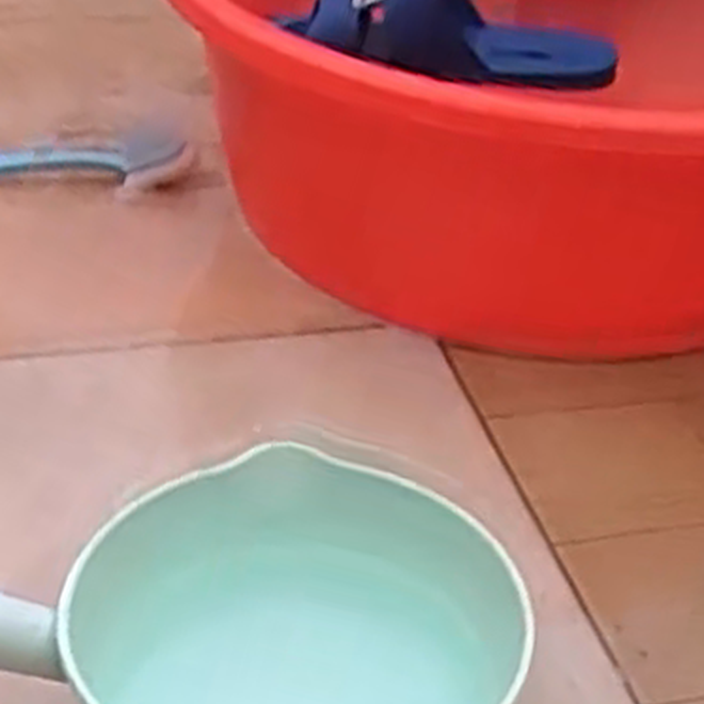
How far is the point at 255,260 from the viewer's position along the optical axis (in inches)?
38.84

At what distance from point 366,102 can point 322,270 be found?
0.262 meters

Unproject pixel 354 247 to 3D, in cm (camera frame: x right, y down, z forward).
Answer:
(0.2, -7.9, 98.2)

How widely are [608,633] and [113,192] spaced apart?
0.559 metres

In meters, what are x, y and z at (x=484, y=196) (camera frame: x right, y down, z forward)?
(0.085, -0.099, 0.830)

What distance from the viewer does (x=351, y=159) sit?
86.7 cm

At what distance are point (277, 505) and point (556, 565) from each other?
18.8 cm

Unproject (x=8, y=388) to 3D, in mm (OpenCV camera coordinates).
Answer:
(-223, 24, 828)

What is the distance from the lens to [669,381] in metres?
0.864

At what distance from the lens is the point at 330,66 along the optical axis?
0.770 metres

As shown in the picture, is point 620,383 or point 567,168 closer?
point 567,168

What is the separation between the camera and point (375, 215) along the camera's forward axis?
0.924 meters

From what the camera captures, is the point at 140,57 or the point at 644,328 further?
the point at 140,57

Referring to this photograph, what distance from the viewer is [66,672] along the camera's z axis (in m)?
0.513

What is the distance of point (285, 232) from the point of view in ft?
3.341

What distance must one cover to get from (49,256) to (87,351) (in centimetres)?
12.5

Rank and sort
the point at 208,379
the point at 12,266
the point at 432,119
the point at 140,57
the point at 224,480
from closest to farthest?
the point at 224,480, the point at 432,119, the point at 208,379, the point at 12,266, the point at 140,57

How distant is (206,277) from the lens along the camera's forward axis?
3.143 ft

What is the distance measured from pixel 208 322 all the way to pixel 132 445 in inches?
5.17

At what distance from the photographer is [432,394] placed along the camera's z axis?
2.740 feet

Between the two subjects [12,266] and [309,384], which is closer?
[309,384]

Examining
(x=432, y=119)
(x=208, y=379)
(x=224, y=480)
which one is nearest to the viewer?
(x=224, y=480)

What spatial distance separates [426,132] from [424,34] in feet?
0.461
